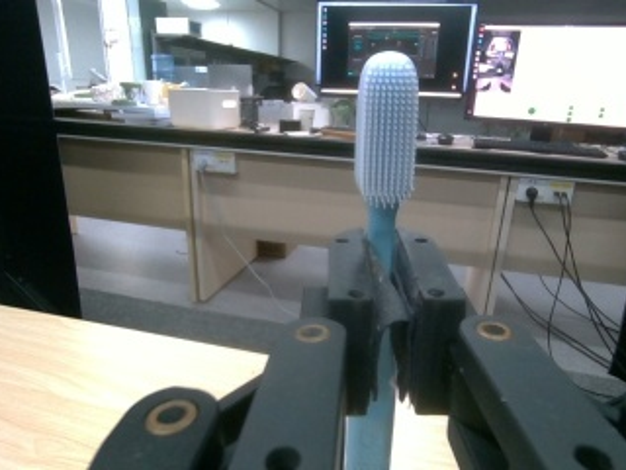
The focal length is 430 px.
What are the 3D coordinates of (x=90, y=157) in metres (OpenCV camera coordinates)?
(-0.883, -0.308, 1.739)

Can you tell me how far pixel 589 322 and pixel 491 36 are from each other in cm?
123.2

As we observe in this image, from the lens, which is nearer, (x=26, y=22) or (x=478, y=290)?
(x=26, y=22)

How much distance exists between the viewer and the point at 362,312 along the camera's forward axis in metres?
0.078

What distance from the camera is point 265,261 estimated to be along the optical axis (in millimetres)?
2277

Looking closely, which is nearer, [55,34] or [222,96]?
[222,96]

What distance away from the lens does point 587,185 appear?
4.192 ft

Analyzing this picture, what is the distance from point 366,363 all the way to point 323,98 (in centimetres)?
190.0

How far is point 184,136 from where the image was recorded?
1.112m

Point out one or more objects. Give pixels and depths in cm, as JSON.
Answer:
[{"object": "toothbrush", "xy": [386, 138], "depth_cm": 8.9}]

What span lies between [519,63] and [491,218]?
59.5 centimetres

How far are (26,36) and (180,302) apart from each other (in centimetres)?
108.8

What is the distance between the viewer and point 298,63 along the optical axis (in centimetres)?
439.4

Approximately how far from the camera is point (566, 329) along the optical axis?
167.2cm

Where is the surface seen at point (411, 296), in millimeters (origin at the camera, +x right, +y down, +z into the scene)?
(19, 12, 82)

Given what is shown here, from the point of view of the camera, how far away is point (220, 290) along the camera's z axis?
6.385 feet

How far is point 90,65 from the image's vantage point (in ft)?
14.774

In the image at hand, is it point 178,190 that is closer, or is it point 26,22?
point 26,22
